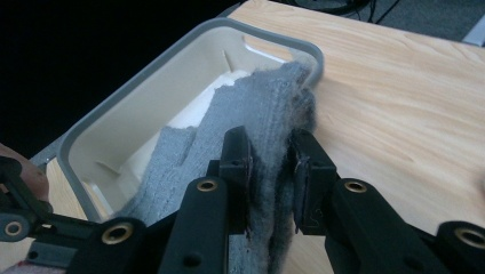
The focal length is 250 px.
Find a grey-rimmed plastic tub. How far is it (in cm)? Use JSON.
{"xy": [227, 48], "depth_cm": 36.3}
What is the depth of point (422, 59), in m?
0.317
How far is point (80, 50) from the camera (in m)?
0.659
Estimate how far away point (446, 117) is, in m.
0.267
